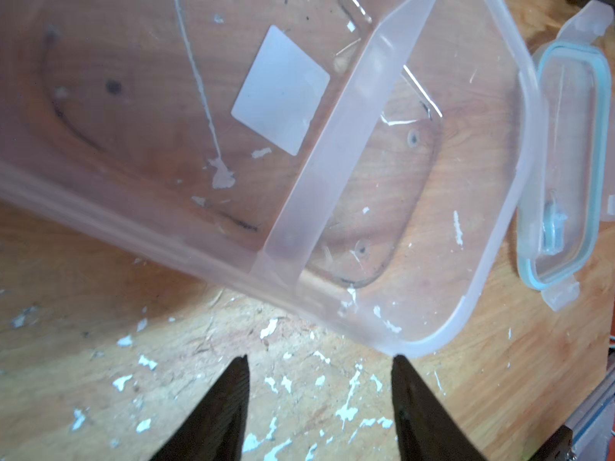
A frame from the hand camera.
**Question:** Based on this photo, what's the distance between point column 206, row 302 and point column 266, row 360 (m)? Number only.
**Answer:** 0.046

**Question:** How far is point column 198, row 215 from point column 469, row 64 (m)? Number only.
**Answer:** 0.201

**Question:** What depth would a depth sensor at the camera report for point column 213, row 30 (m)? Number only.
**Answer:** 0.106

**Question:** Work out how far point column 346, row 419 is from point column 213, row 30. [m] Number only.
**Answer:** 0.215

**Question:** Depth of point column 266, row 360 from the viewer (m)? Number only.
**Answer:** 0.140

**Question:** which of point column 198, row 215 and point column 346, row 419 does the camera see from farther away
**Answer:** point column 346, row 419

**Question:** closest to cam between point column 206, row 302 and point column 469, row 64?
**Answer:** point column 206, row 302

